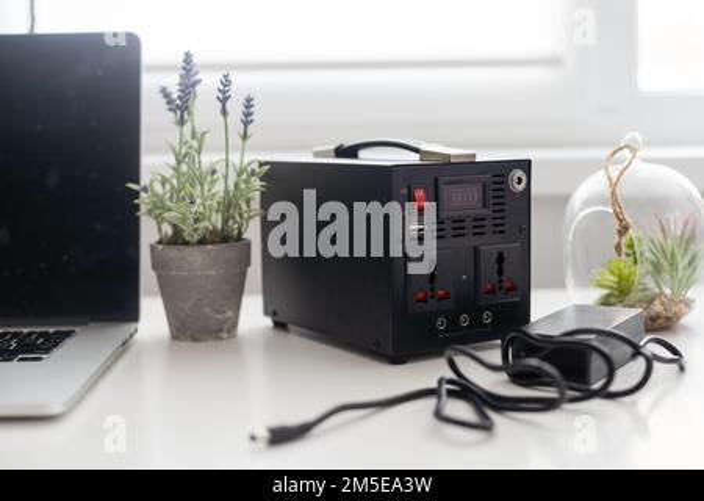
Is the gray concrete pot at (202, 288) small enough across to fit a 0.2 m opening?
Yes

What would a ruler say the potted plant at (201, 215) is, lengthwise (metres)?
0.27 m

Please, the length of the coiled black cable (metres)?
0.35 m

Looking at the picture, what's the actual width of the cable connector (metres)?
0.01 m

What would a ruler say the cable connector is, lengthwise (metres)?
0.04 m

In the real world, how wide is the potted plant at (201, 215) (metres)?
0.11 m

